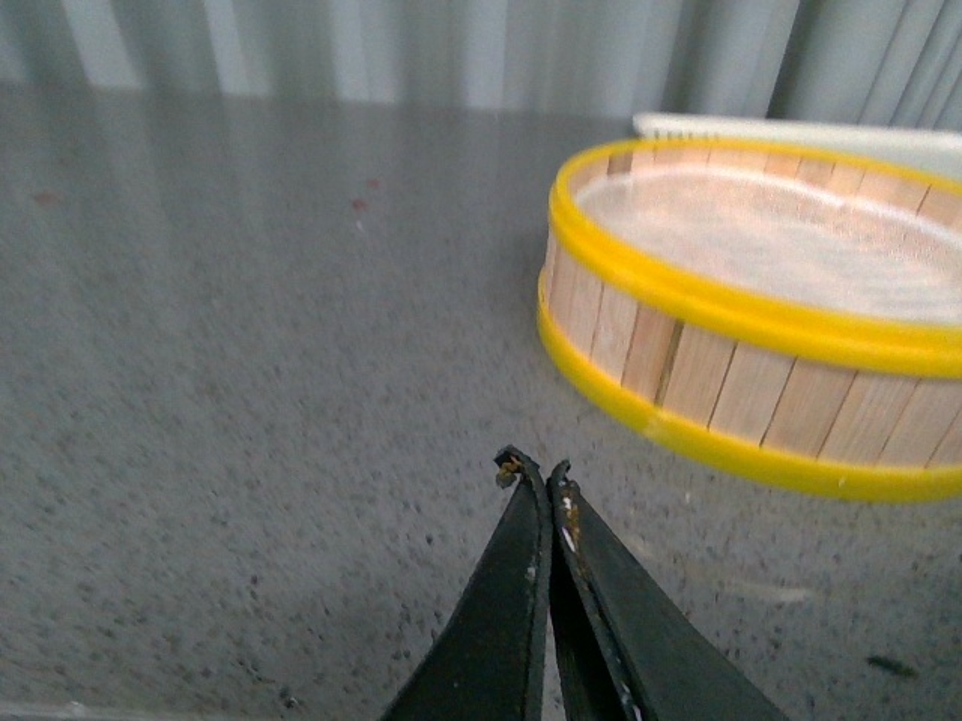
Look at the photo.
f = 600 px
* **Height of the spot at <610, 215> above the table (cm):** 3.6
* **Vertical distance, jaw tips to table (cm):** 7.3
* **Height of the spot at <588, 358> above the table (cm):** 1.8
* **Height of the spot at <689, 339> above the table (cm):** 4.7
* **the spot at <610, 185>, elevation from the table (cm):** 4.7
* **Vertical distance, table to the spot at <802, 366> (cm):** 4.9
